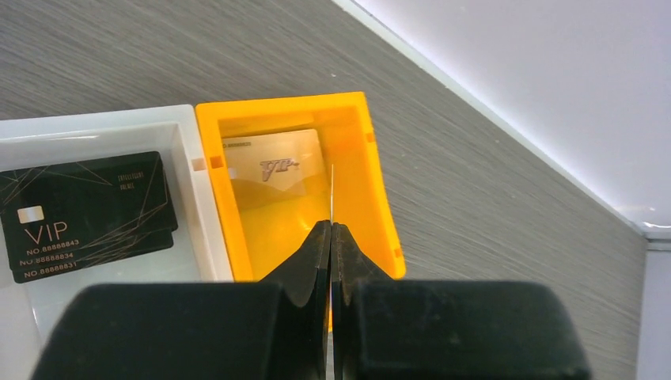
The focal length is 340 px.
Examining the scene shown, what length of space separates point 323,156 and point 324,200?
4.0cm

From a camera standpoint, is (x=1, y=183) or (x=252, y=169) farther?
(x=252, y=169)

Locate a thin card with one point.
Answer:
(332,190)

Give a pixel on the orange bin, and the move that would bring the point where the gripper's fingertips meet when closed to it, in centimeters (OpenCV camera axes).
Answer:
(380,198), offset (3.7, -1.3, 10.7)

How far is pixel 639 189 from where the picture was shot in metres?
0.519

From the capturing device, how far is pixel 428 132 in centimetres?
38.8

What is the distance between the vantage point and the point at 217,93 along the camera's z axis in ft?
0.916

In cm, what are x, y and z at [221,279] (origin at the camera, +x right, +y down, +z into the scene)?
(-6.4, 5.0, 19.2)

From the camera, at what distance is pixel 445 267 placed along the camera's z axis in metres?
0.382

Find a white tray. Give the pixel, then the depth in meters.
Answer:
(103, 134), 0.178 meters

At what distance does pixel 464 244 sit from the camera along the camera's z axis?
1.312ft

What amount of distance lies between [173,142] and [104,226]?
7.0 centimetres

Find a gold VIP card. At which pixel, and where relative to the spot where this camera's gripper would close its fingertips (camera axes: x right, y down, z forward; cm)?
[273,168], offset (-4.7, -3.7, 12.7)

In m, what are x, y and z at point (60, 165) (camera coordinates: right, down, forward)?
(-0.169, -0.015, 0.208)

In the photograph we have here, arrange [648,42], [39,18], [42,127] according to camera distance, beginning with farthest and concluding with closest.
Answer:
[648,42] → [39,18] → [42,127]

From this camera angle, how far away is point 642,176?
48.6cm

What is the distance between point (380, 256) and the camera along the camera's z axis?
0.269 metres

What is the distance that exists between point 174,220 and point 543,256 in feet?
1.548

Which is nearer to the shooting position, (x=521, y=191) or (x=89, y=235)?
(x=89, y=235)

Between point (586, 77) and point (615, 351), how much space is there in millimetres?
459

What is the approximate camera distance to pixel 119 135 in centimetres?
18.7
